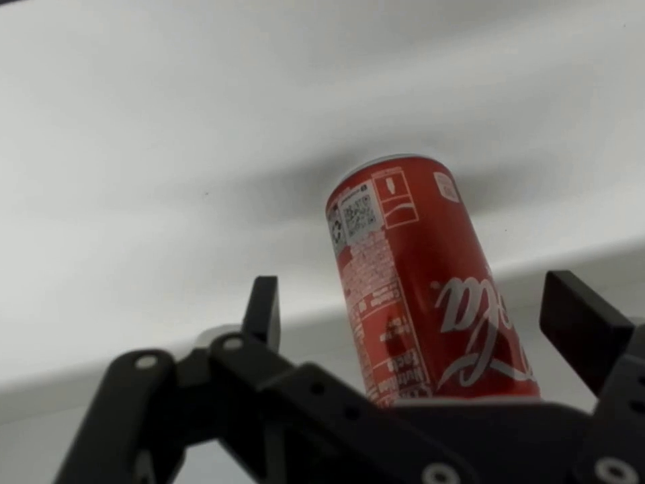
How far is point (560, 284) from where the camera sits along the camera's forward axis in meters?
0.152

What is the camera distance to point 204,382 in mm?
110

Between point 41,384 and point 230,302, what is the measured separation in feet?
0.561

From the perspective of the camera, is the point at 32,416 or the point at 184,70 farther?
the point at 32,416

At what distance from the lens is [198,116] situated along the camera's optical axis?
0.527 feet

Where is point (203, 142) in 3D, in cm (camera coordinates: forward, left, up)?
(17.2, 4.2, 3.5)

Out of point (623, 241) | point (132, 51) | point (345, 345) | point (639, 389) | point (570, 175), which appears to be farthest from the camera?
point (345, 345)

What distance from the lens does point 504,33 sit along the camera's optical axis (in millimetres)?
155

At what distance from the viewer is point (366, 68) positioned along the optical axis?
15.7 centimetres

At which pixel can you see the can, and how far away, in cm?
[420, 268], 17.4 cm

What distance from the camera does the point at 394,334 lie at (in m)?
0.169

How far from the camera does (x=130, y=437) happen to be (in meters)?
0.086

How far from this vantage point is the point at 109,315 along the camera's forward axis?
0.898ft

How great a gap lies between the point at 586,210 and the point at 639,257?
10.9 centimetres

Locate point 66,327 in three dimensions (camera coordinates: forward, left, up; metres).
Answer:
(0.276, 0.145, -0.048)

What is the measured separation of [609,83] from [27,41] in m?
0.193

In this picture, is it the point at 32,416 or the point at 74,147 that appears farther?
the point at 32,416

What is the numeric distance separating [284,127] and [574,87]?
0.108 meters
